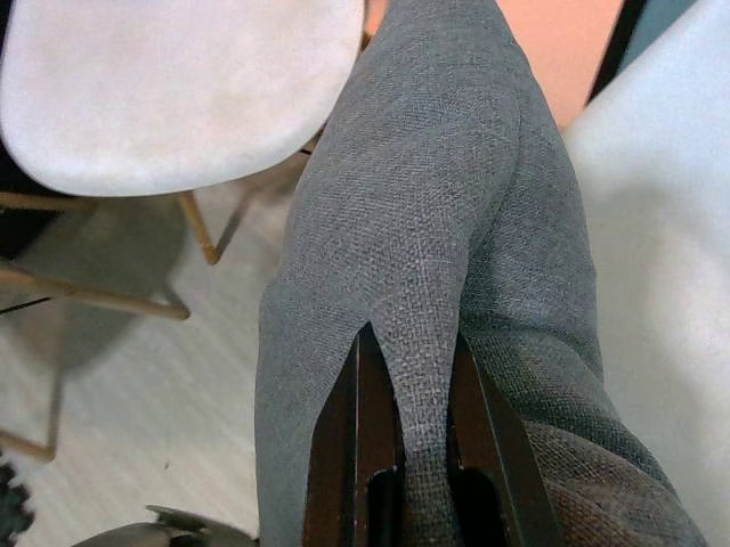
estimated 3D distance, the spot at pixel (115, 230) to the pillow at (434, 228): 107.8 cm.
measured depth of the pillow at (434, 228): 10.0 cm.
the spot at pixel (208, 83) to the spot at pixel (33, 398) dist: 77.6 cm.
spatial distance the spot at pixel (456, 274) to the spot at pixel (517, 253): 4.1 cm.
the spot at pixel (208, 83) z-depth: 52.1 cm.
